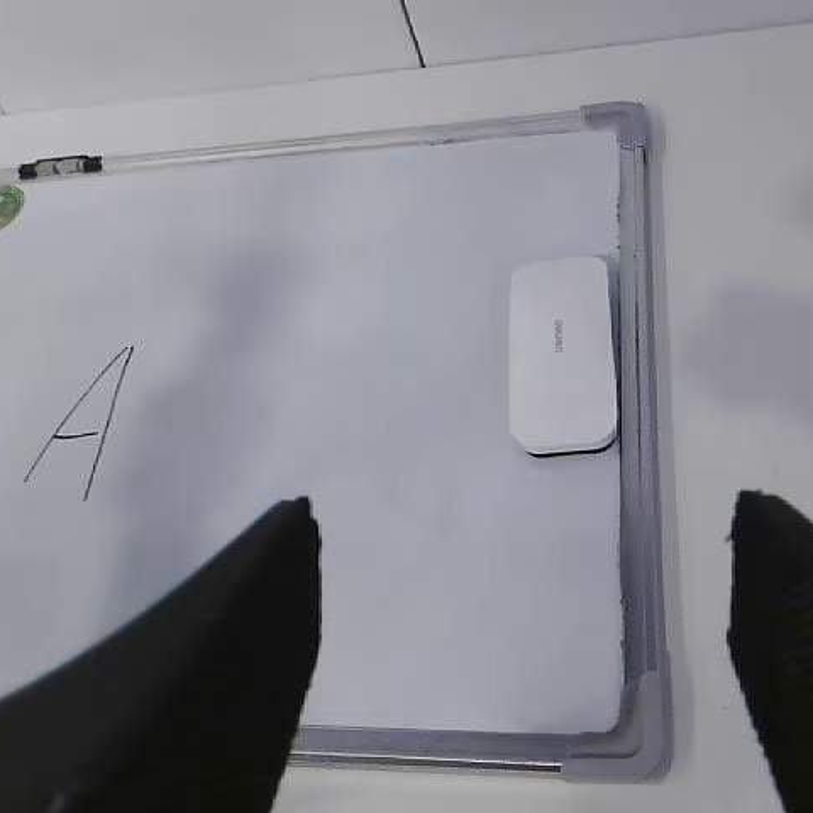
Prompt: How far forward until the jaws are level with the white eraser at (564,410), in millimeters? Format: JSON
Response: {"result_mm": 316}

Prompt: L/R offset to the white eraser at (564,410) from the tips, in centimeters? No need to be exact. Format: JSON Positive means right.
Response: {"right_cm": 3}

